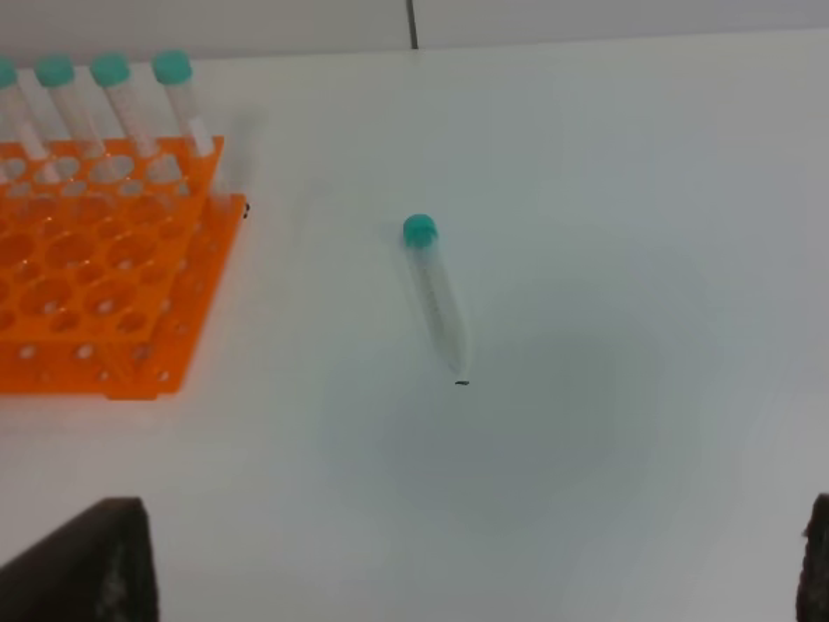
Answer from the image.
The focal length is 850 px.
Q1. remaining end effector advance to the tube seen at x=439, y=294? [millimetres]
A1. 379mm

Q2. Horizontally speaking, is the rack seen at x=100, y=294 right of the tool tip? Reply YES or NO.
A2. NO

